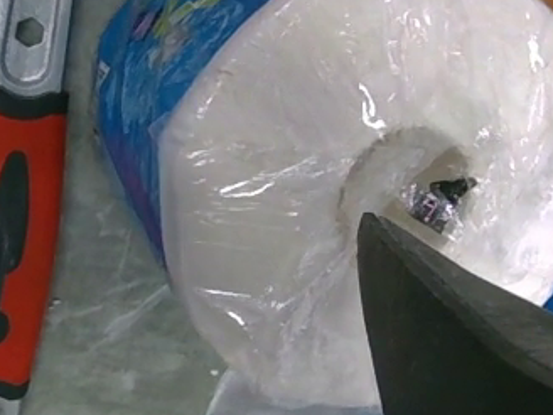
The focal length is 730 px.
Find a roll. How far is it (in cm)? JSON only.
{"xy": [343, 81], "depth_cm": 14.9}
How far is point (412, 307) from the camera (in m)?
0.110
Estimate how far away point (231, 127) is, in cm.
14.5
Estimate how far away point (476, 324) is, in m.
0.088
